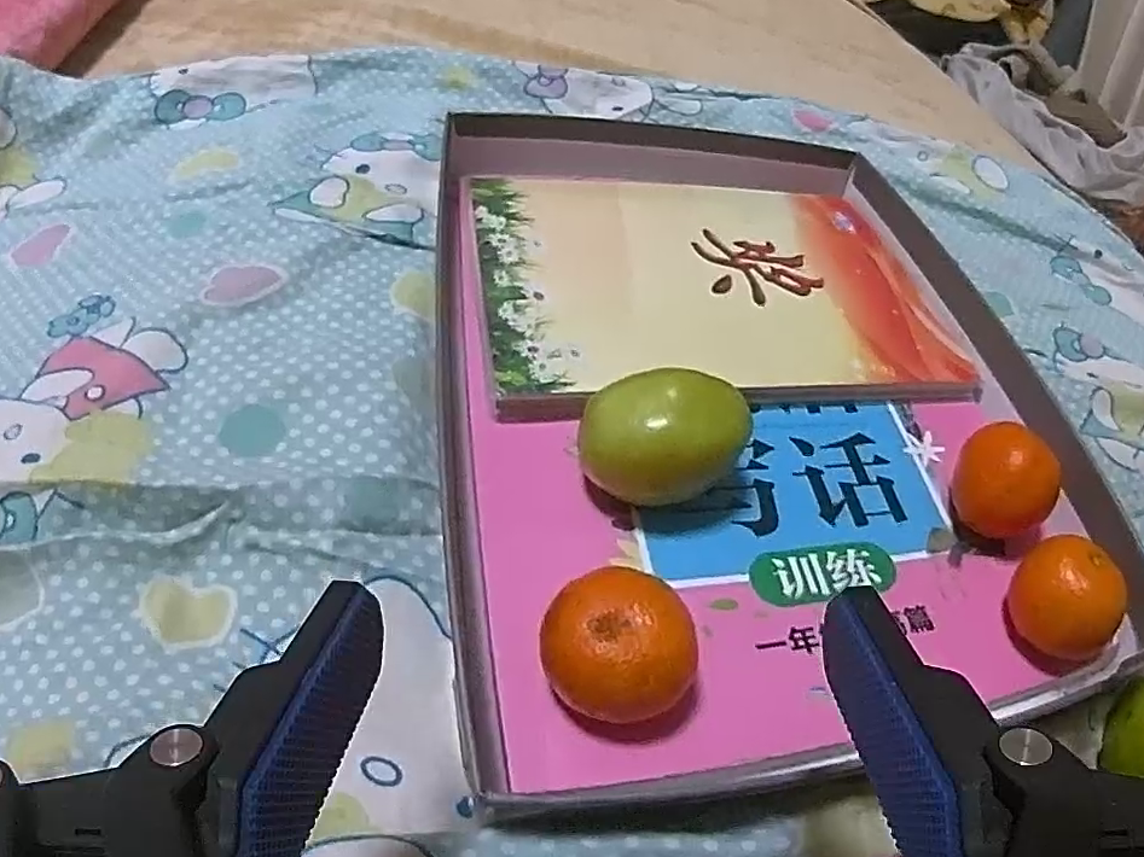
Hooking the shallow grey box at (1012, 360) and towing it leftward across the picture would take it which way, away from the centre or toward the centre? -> toward the centre
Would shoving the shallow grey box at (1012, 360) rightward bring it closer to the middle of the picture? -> no
